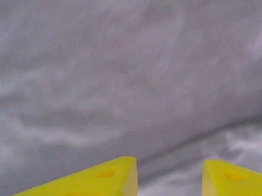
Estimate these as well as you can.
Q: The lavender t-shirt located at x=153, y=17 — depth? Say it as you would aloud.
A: seven inches
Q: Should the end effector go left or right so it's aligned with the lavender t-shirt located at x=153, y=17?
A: left
